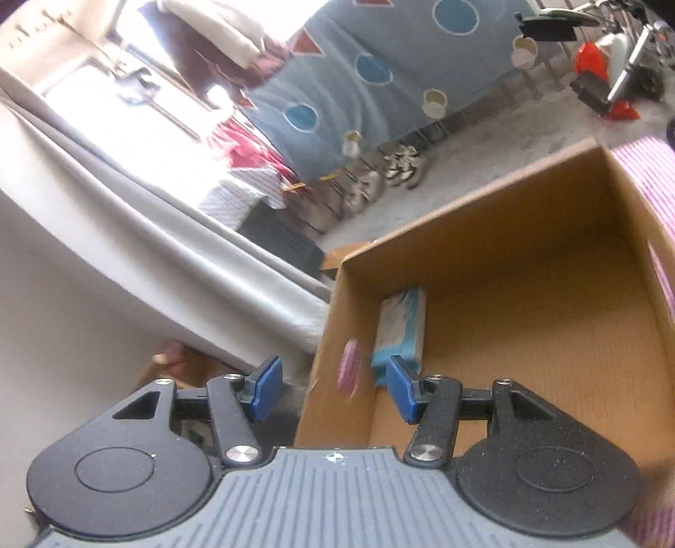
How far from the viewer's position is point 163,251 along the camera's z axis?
3.508ft

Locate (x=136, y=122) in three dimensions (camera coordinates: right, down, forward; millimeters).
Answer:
(-1403, -1162, 1669)

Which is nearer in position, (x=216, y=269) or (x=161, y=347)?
(x=216, y=269)

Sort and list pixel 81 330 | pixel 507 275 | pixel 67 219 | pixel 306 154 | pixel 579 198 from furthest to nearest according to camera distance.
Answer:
pixel 306 154
pixel 81 330
pixel 67 219
pixel 507 275
pixel 579 198

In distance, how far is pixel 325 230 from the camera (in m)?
2.068

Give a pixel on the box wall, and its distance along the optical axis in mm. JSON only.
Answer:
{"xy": [498, 219], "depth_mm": 318}

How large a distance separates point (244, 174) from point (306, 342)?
0.896m

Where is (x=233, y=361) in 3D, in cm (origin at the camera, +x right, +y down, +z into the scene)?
(-45.4, 32.8, 133.2)

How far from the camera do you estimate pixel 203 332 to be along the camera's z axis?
117.9cm

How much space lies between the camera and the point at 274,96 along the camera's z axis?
1.580 metres

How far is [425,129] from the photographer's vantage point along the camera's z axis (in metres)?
1.566

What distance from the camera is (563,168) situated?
239 mm

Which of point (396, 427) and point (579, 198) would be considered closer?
point (579, 198)

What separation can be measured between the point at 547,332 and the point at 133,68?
2.219 metres

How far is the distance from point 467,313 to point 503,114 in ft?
4.882

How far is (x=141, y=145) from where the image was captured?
1.711 metres

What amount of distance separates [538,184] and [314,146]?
1.776m

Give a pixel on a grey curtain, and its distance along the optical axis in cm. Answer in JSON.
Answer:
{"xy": [169, 253], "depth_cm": 107.1}

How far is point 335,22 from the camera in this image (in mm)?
1128
